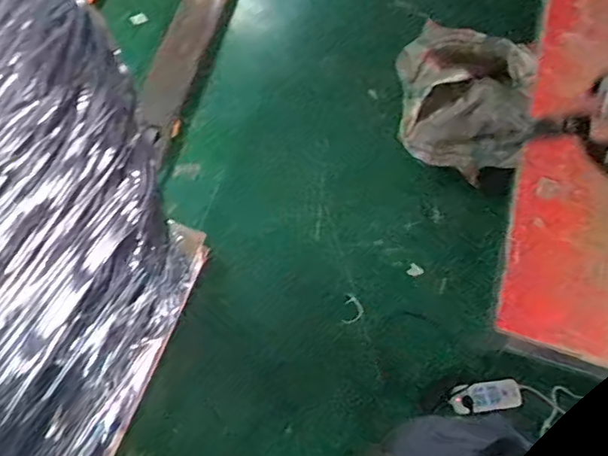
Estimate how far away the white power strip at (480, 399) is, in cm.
172.5
